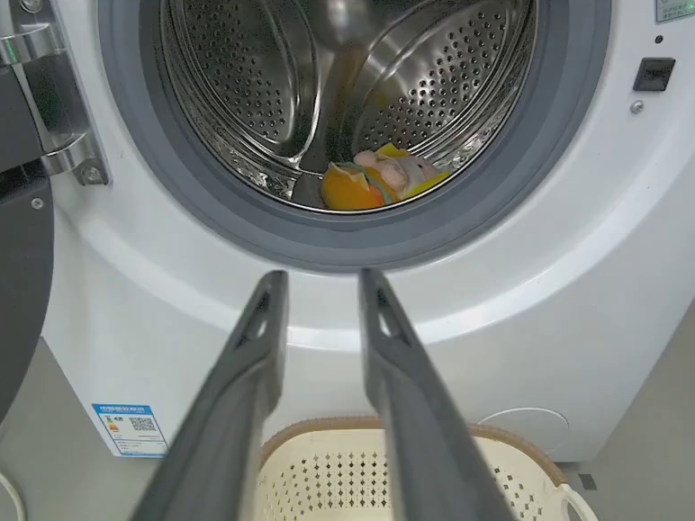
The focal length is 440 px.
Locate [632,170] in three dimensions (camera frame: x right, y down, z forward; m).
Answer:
(0.215, -0.068, 0.335)

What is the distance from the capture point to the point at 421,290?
408 mm

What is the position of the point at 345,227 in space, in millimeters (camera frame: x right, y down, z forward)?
(-4, -33, 433)

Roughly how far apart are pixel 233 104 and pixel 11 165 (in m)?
0.458

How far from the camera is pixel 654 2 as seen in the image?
0.891ft

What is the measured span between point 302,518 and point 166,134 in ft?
1.426

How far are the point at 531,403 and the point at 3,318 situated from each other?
0.484 metres

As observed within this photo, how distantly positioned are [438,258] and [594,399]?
24.8 centimetres

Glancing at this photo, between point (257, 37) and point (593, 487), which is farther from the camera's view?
point (257, 37)

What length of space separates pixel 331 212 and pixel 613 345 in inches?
11.81

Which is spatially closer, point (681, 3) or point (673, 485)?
point (681, 3)

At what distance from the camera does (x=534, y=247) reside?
1.240ft

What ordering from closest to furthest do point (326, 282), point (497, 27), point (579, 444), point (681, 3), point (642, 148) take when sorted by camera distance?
point (681, 3)
point (642, 148)
point (326, 282)
point (579, 444)
point (497, 27)

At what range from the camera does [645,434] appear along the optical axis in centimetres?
60.8

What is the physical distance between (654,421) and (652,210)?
442 millimetres

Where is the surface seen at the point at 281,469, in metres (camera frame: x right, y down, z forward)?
(-0.069, 0.215, 0.449)

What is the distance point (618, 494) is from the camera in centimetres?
54.3

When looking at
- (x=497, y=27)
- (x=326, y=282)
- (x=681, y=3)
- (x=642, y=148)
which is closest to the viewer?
(x=681, y=3)

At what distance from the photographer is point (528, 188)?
1.135 feet

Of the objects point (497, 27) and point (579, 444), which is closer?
point (579, 444)

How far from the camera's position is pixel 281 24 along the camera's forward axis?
623 mm

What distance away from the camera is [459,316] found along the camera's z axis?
417 millimetres

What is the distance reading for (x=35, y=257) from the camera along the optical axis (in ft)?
0.981
